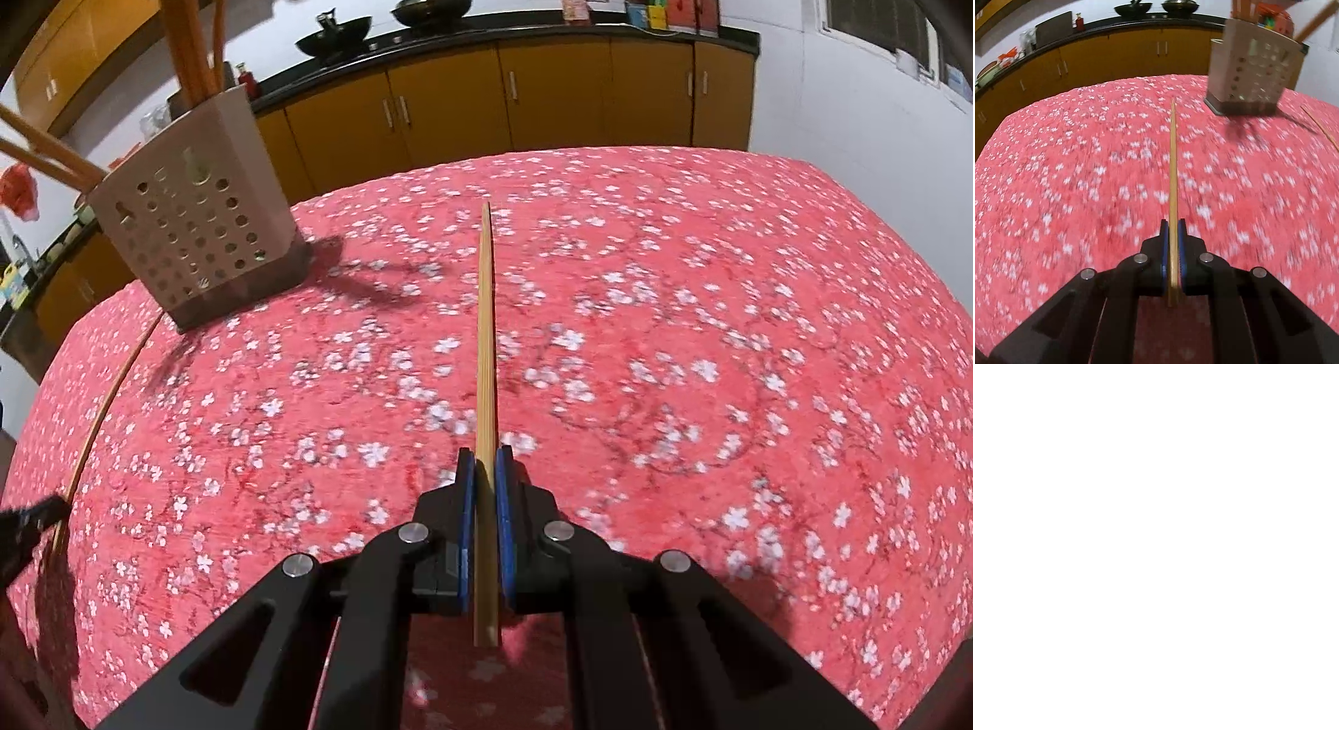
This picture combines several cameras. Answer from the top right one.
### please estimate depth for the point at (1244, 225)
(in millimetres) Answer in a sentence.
In this image, the depth of the point at (1244, 225) is roughly 128 millimetres.

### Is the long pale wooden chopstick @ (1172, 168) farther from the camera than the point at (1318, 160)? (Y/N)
N

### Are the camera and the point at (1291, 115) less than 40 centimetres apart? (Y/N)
Y

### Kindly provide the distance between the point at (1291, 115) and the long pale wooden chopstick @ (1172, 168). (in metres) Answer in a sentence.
The direct distance between the point at (1291, 115) and the long pale wooden chopstick @ (1172, 168) works out to 0.290 metres.

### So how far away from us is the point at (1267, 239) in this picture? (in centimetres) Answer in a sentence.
The distance between the lens and the point at (1267, 239) is 11.8 centimetres.

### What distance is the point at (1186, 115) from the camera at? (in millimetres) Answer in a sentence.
The point at (1186, 115) appears at a camera distance of 226 millimetres.

